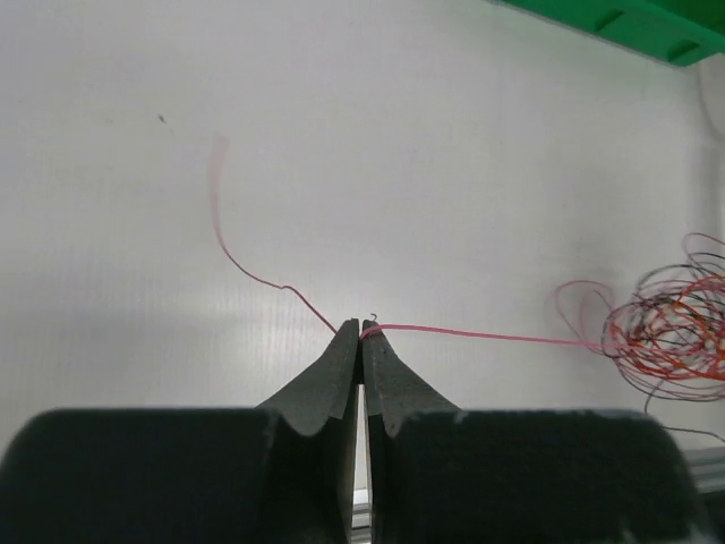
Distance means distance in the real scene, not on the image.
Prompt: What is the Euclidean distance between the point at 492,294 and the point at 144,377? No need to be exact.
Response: 30 centimetres

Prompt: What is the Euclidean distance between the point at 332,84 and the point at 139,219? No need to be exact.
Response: 20 centimetres

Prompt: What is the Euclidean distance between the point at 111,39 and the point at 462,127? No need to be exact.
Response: 30 centimetres

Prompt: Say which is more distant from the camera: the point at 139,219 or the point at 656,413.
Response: the point at 656,413

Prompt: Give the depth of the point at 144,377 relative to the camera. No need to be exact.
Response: 30 centimetres

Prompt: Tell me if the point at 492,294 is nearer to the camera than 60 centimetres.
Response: yes

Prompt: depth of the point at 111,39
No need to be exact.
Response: 32 centimetres

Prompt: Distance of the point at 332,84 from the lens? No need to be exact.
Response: 38 centimetres

